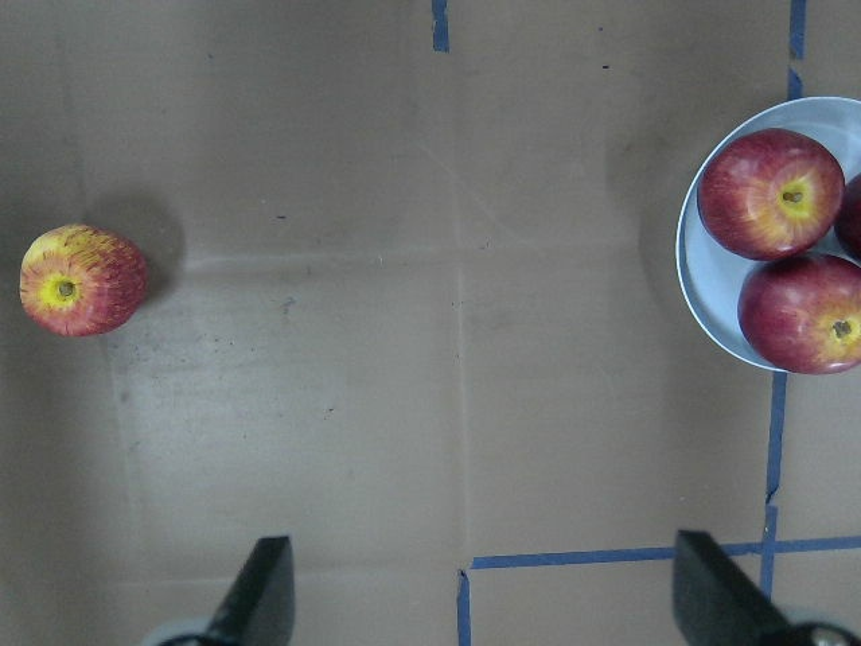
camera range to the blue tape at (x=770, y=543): 47.8 cm
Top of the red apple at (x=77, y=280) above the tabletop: 6.3 cm
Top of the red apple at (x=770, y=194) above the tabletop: 7.3 cm
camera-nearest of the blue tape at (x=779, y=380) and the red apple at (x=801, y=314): the red apple
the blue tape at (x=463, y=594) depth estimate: 48.6 cm
